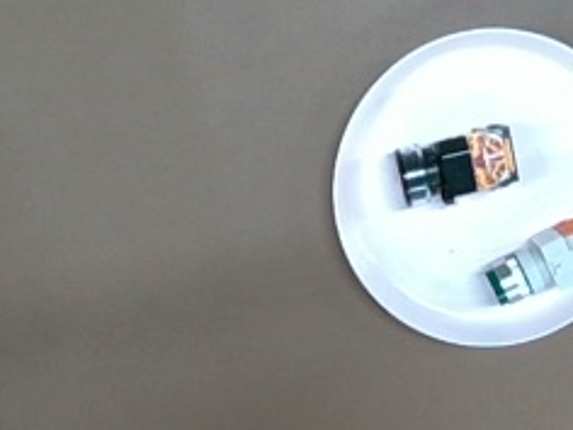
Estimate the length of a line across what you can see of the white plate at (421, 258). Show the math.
Real span ≈ 18.3 cm
Edge pixels: (490, 30), (490, 346)
Apparent span = 346 - 30 = 316 px
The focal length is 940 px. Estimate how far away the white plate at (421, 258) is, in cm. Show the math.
Distance = focal length * real span / apparent span = 940 * 18.3 / 316 = 54.4 cm
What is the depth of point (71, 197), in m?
0.563
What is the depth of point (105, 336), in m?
0.585
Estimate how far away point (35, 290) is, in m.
0.577
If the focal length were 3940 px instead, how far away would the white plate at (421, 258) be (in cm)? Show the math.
Distance = focal length * real span / apparent span = 3940 * 18.3 / 316 = 228.2 cm
